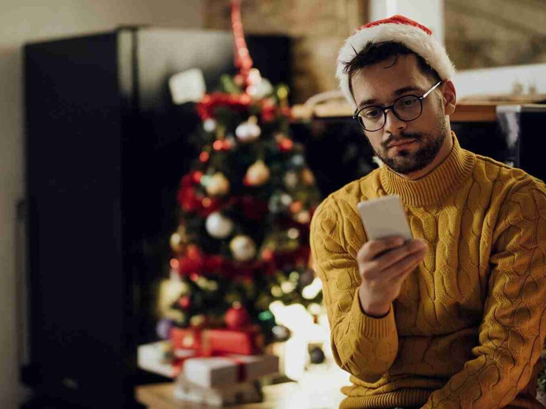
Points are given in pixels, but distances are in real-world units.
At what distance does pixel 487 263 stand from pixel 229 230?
159 cm

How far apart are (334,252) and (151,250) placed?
1.72 metres

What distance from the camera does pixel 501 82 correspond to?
262cm

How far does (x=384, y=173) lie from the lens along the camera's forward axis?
66.9 inches

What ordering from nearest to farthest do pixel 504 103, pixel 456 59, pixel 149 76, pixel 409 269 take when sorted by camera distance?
pixel 409 269, pixel 504 103, pixel 456 59, pixel 149 76

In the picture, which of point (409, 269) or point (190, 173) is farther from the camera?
point (190, 173)

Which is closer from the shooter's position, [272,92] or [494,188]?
[494,188]

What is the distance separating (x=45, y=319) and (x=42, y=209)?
19.3 inches

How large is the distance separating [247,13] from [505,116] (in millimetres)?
2209

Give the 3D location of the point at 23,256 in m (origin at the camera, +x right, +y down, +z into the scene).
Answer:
(-1.15, 0.24, 3.82)

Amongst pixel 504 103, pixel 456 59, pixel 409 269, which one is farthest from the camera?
pixel 456 59

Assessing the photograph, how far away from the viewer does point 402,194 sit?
64.6 inches

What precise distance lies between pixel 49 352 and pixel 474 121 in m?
2.28

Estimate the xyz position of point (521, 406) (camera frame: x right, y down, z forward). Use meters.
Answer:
(0.48, 0.39, 1.57)

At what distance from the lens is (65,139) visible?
11.6ft

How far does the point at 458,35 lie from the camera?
108 inches

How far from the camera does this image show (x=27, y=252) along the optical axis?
149 inches

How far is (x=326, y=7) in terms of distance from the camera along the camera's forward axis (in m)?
3.55

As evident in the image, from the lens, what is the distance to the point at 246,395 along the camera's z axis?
9.81 feet

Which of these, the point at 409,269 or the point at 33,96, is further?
the point at 33,96

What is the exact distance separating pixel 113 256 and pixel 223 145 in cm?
66

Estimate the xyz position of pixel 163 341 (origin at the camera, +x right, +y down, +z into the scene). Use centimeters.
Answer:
(-44, 55, 329)

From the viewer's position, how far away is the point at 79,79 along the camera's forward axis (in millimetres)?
3422
